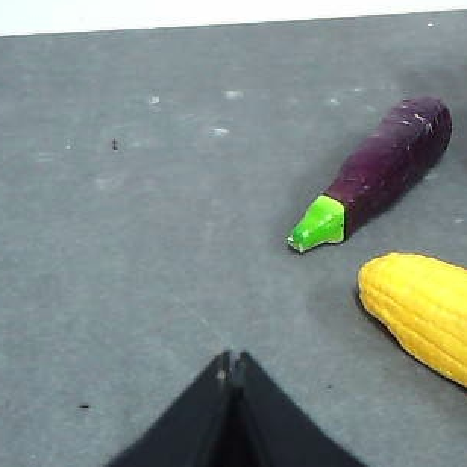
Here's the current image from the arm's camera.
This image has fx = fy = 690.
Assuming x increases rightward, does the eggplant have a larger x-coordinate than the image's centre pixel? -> yes
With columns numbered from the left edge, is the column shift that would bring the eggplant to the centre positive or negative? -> negative
